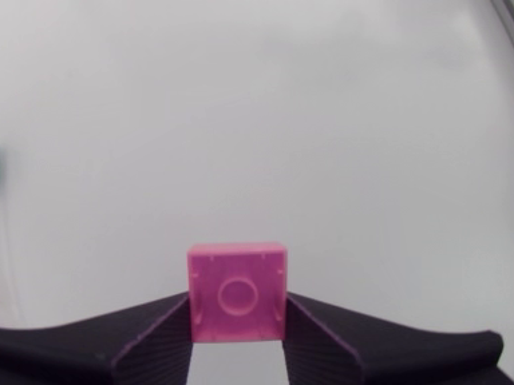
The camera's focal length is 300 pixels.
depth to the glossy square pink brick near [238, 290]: 3.7 in.
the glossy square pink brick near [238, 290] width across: 1.2 in.
